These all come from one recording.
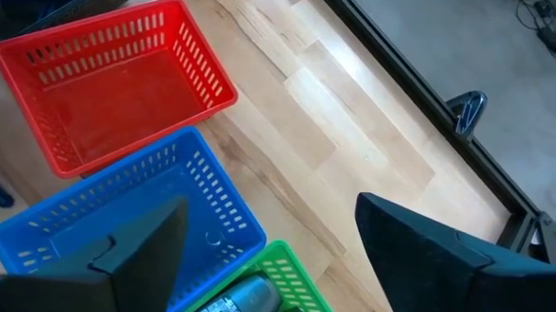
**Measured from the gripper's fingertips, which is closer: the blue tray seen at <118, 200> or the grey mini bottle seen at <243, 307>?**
grey mini bottle

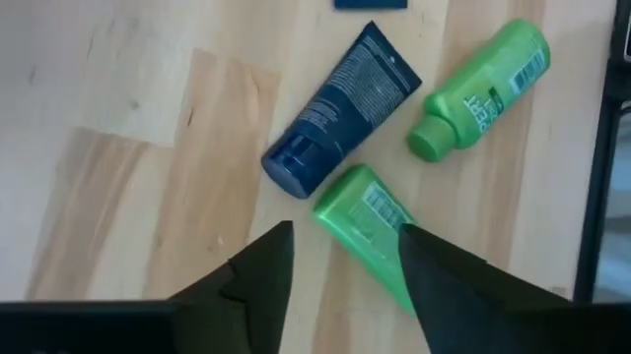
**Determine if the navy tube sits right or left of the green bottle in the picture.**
left

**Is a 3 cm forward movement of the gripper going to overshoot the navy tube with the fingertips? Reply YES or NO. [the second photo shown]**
NO

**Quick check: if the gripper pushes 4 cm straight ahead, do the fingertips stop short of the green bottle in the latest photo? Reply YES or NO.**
YES

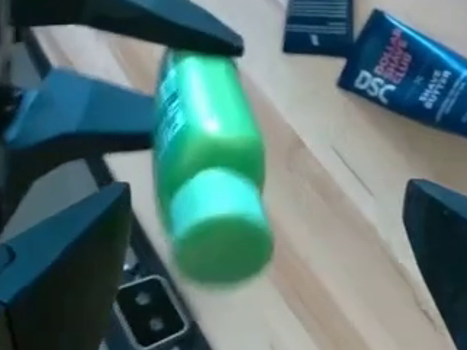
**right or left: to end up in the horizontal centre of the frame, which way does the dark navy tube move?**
left

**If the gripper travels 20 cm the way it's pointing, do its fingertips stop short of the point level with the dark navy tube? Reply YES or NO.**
NO

